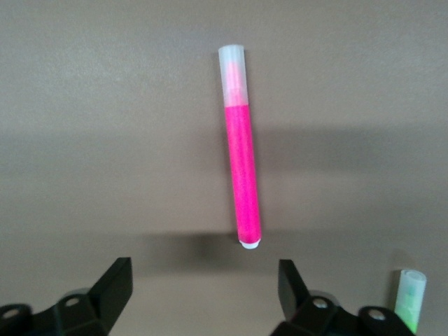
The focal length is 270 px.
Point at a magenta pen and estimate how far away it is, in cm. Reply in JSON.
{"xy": [241, 161], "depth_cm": 17.4}
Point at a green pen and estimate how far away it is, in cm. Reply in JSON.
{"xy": [409, 297], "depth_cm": 19.7}
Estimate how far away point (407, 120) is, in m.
0.18
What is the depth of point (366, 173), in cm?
18.7
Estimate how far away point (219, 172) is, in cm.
18.9
